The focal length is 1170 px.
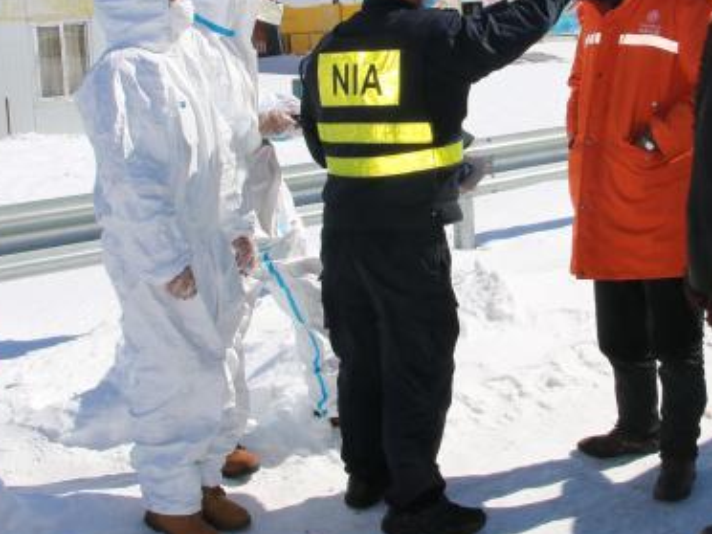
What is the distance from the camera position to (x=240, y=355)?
451 cm

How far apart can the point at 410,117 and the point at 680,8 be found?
3.49 ft

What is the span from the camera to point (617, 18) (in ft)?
13.6

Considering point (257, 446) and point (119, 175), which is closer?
point (119, 175)

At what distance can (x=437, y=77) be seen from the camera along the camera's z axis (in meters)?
3.84

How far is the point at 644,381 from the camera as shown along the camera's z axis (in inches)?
176

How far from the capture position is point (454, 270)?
6.45 metres

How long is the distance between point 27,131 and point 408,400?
15691 millimetres

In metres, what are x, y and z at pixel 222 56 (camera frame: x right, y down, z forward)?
(-0.50, -0.79, 4.34)

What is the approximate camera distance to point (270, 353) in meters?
5.54

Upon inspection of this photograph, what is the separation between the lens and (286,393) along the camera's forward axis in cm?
515

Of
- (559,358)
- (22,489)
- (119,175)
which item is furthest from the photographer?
(559,358)

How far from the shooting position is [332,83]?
13.1 feet

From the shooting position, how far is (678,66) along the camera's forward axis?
13.4 feet

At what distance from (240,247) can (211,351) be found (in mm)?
451

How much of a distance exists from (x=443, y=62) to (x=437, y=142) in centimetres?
28

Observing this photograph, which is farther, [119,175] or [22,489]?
[22,489]

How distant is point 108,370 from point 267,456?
124 centimetres

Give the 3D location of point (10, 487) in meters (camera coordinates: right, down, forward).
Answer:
(-1.30, 0.83, 4.47)

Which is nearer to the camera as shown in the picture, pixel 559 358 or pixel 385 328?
pixel 385 328

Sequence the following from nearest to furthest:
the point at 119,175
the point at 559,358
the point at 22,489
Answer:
the point at 119,175 < the point at 22,489 < the point at 559,358

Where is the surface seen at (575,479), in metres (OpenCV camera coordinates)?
(0.82, 0.79, 4.40)

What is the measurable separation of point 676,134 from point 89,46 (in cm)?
1621
